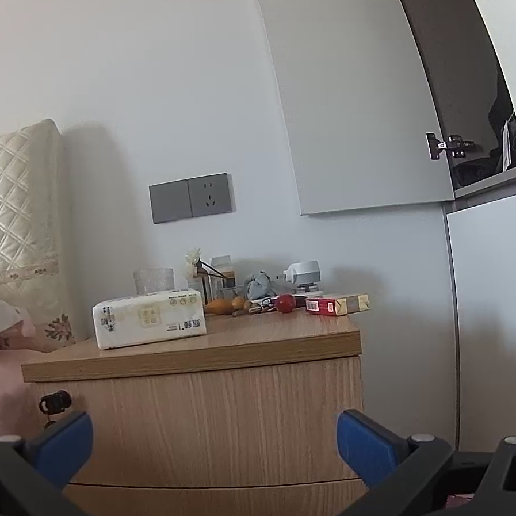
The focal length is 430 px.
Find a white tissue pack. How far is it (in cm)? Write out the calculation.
Location: (158, 317)
Endpoints: (94, 326), (203, 310)
Apparent size = √((203 − 94)² + (326 − 310)²) = 110 px
Actual size ≈ 13.6 cm
Distance = focal length × actual size / apparent size = 430 × 13.6 / 110 = 53.2 cm
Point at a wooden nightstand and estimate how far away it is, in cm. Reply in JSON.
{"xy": [216, 431], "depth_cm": 46.4}
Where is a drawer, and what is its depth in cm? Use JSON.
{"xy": [254, 425], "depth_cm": 45.5}
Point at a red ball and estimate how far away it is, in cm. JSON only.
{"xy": [286, 301], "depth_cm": 66.0}
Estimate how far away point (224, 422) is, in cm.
46.1
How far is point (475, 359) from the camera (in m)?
0.779
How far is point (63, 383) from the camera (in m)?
0.496
